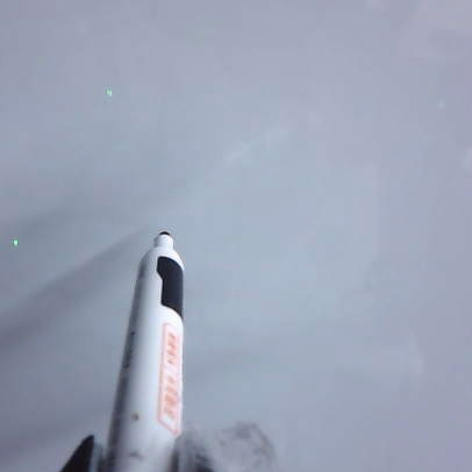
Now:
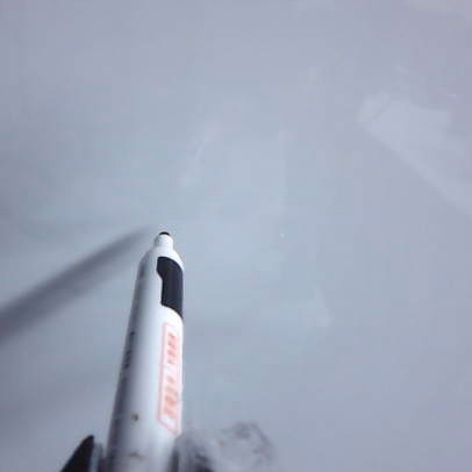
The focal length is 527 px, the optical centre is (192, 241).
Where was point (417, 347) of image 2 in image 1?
out of view
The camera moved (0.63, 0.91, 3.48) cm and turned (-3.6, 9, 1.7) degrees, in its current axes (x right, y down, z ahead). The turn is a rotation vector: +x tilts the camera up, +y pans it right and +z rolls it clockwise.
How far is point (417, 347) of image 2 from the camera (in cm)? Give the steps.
In image 1: out of view, so can't triangulate
Depth by eye ≈ 24.0 cm
